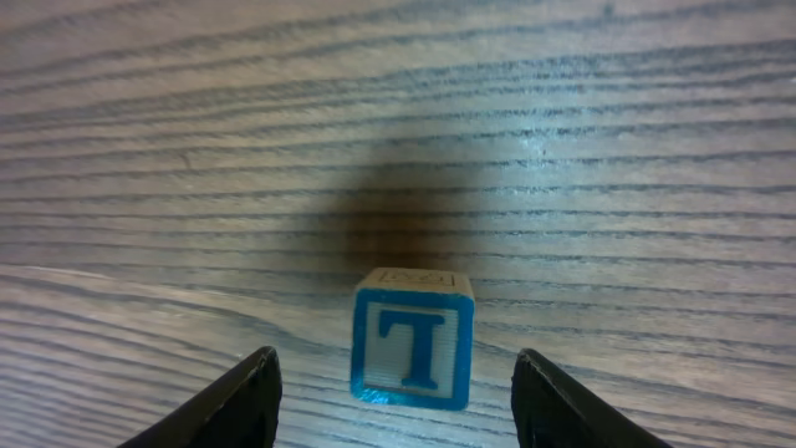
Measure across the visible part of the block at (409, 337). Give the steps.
True span ~ 2.8 cm
Edge pixels: (353, 334), (471, 341)
Apparent span = sqrt((471 - 353)**2 + (341 - 334)**2) = 118 px
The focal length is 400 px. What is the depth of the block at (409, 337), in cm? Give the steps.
Depth = focal length * true span / apparent span = 400 * 2.8 / 118 = 9.5 cm
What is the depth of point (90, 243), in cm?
14.1
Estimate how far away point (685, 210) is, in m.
0.12
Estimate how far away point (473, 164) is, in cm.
12.4
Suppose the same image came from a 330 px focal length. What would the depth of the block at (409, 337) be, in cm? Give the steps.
Depth = focal length * true span / apparent span = 330 * 2.8 / 118 = 7.8 cm
